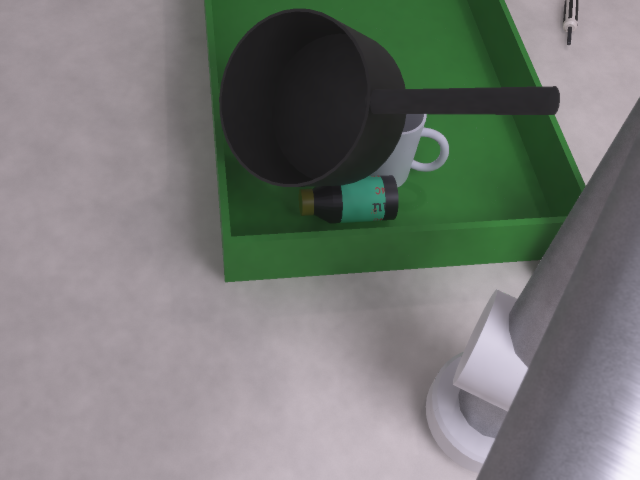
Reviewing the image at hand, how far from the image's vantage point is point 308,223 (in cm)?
79.3

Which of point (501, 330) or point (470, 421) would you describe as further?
point (470, 421)

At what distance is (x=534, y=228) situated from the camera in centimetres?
73.9

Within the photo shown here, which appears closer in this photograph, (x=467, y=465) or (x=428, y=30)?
(x=467, y=465)

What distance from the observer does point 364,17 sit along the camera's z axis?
100.5cm

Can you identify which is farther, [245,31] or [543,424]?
[245,31]

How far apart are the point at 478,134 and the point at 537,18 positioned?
277mm

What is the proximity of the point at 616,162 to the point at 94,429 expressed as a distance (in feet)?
1.636

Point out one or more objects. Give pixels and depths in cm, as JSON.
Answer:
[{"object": "screwdriver", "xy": [570, 18], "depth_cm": 102.3}]

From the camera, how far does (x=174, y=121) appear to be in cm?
86.3

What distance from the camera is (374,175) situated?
2.661ft

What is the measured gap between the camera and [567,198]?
0.795m

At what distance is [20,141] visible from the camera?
823 mm

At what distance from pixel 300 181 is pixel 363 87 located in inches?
4.69

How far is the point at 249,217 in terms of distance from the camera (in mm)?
790

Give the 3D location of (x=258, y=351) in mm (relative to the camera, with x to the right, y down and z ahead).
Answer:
(-62, 112, 703)

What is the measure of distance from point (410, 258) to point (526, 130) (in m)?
0.263

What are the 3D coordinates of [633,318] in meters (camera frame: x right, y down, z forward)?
(0.118, 0.030, 0.262)
